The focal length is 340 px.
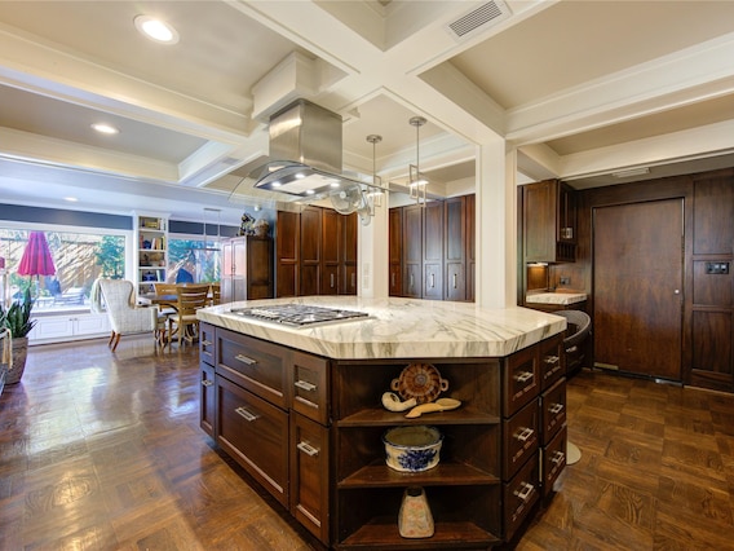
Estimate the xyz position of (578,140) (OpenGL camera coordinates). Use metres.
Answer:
(2.11, 1.34, -3.26)

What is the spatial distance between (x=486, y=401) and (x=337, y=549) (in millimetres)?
831

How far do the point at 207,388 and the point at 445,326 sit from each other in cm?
171

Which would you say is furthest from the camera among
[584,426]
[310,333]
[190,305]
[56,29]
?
[190,305]

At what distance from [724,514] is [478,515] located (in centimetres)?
137

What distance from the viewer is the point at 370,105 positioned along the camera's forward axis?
2647 mm

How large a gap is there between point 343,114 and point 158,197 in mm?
4125

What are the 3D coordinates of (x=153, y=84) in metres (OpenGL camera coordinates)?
(-1.46, 1.31, -2.40)

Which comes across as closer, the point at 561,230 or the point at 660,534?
the point at 660,534

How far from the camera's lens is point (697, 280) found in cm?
347

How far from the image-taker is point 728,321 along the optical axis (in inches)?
129

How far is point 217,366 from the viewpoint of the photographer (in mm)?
2167

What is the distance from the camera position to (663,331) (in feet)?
12.1

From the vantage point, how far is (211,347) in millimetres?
2272

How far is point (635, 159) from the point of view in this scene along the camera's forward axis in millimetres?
3243

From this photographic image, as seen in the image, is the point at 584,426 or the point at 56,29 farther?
the point at 584,426

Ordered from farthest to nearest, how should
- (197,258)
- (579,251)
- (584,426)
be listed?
1. (197,258)
2. (579,251)
3. (584,426)

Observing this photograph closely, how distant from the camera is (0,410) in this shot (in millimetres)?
3026

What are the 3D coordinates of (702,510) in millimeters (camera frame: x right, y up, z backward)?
(1726, -1205, -1647)

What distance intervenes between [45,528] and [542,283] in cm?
498

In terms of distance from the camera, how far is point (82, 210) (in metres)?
6.39

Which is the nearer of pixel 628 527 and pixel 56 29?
pixel 628 527

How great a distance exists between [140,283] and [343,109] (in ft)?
20.5
